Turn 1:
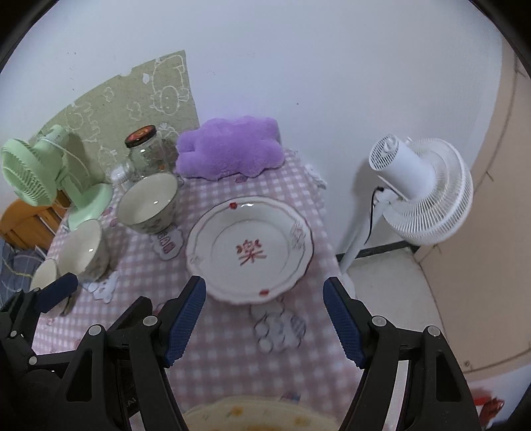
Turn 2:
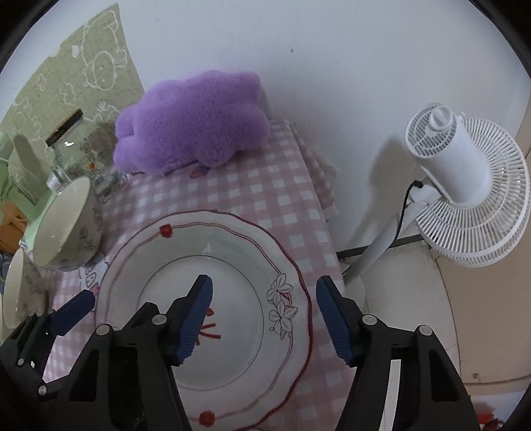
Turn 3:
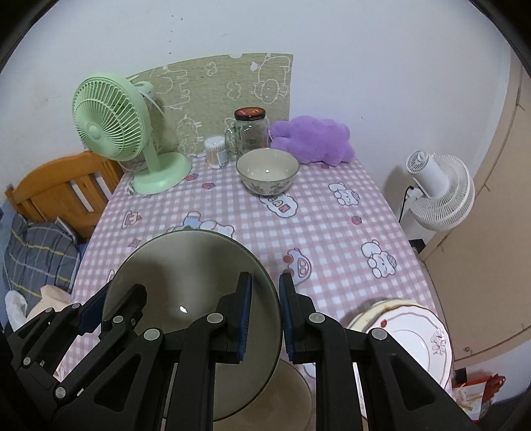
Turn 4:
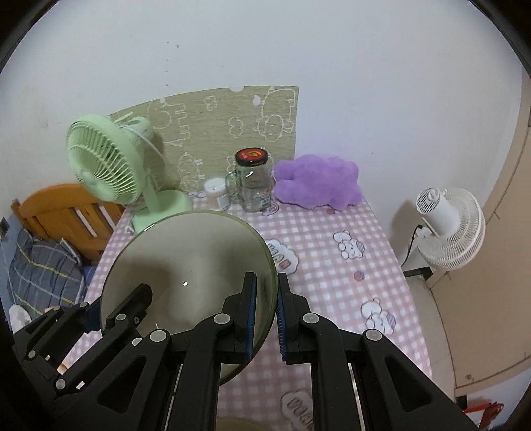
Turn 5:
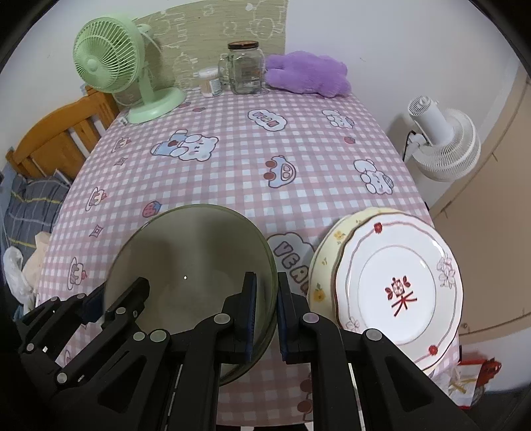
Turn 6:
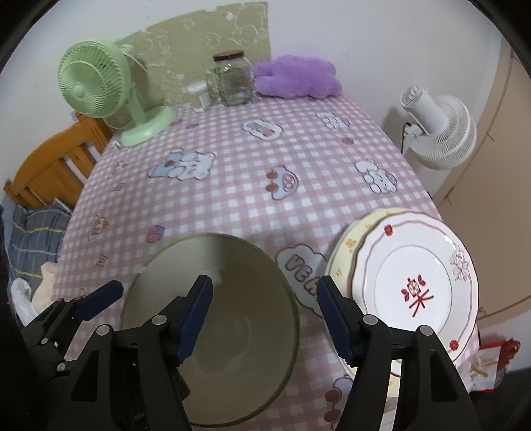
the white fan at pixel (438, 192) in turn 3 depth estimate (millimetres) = 465
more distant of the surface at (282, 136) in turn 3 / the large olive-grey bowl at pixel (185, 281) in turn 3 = surface at (282, 136) in turn 3
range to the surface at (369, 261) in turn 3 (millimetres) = 320
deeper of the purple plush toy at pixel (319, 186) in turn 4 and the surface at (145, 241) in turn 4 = purple plush toy at pixel (319, 186) in turn 4
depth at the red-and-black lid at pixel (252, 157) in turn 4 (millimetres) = 398
